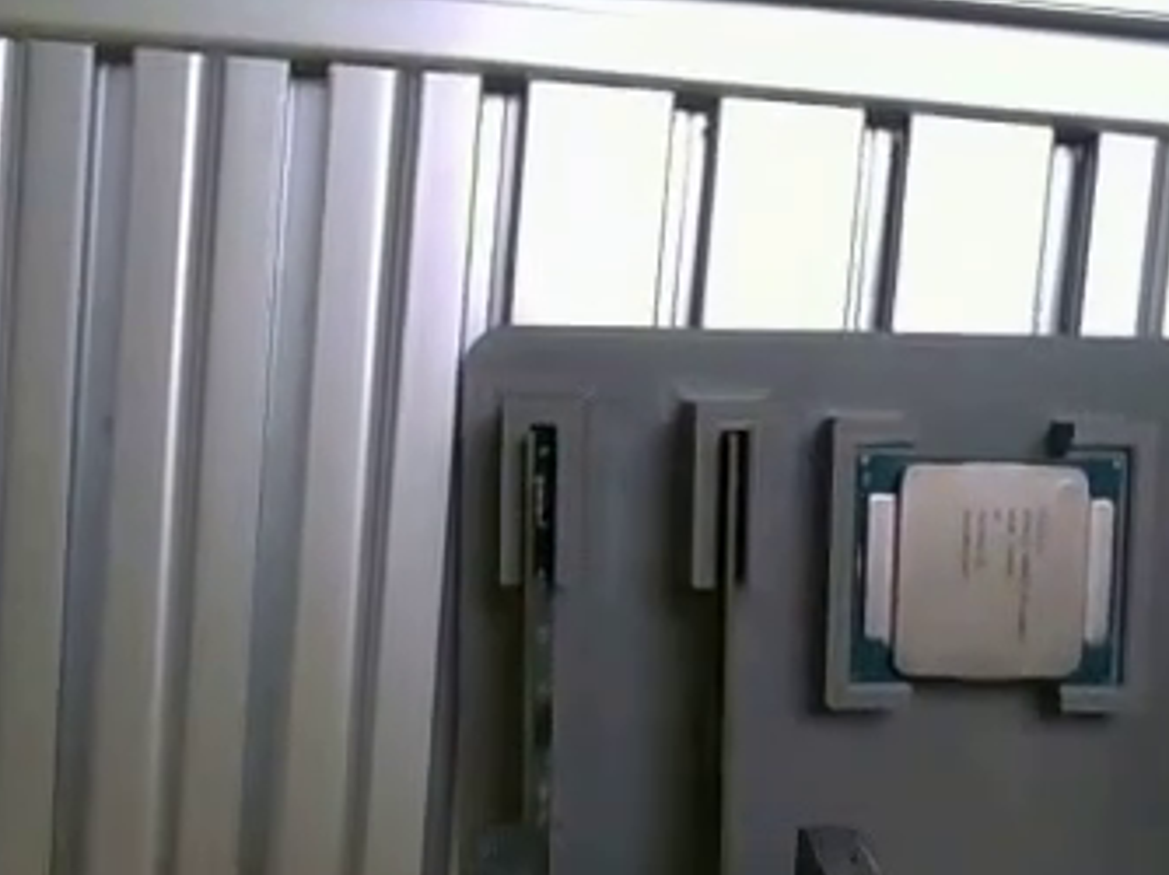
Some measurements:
Can you estimate how wide the square silver processor actually is?
0.037 m
